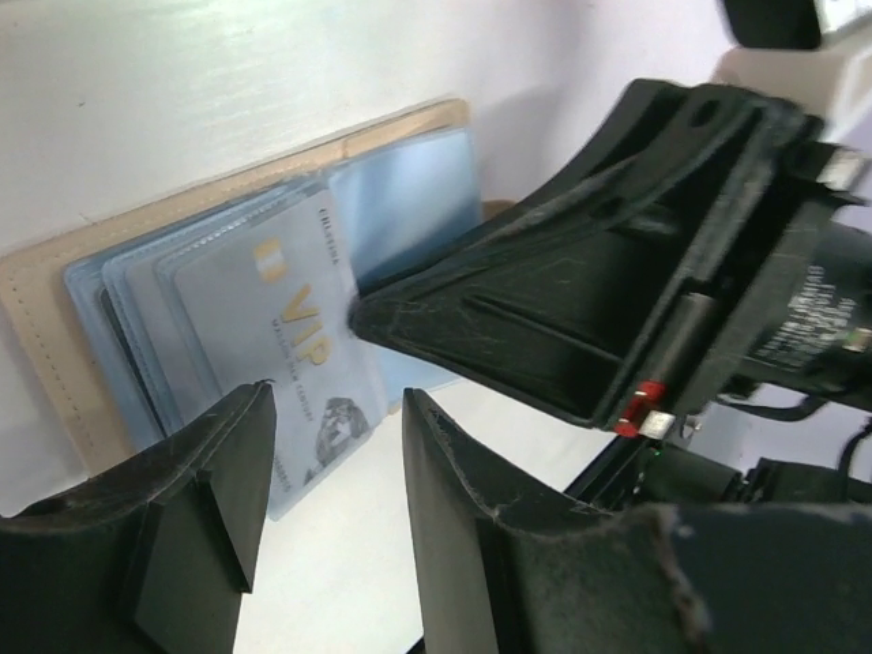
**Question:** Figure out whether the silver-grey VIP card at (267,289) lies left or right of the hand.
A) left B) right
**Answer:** A)

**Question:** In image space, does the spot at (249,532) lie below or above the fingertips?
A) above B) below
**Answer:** B)

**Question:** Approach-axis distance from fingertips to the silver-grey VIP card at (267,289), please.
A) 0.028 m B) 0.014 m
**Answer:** A)

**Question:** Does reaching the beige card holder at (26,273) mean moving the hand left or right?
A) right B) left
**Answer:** B)

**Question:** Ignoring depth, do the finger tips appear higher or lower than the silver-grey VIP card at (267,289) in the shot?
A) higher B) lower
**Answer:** B)

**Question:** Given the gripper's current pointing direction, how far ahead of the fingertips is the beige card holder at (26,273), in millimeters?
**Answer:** 9 mm

